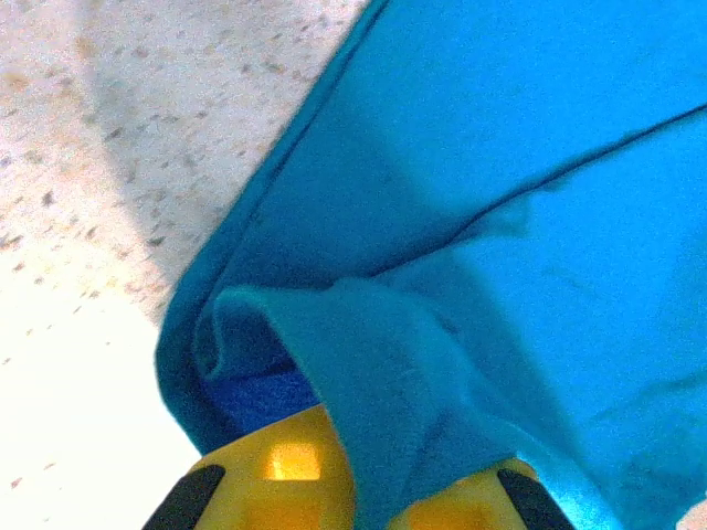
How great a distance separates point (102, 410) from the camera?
13.3 centimetres

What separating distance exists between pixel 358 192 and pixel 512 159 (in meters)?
0.08

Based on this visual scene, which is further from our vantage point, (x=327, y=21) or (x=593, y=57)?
(x=593, y=57)

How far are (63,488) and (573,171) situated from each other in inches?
9.70

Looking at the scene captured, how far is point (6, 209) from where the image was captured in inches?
4.22

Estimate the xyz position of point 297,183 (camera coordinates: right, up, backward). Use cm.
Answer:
(-1.9, 2.7, -14.6)

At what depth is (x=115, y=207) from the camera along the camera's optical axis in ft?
0.39

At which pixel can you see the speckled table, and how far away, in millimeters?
(122, 144), 116 millimeters

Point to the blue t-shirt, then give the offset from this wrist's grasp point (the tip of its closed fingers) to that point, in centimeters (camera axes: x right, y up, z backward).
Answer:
(497, 255), offset (6.6, 3.8, -10.8)

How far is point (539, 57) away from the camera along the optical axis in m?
0.19

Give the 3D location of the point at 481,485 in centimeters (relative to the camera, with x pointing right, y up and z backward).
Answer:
(1.7, -3.0, -5.8)

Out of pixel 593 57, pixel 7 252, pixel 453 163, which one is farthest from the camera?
pixel 593 57

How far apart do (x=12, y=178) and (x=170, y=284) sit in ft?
0.16

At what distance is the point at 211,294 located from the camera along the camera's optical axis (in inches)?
5.52

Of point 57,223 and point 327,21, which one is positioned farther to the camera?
point 327,21

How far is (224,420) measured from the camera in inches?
5.85

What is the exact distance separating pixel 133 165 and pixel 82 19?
3.6cm

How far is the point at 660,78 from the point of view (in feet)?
0.74

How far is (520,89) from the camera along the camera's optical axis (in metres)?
0.19
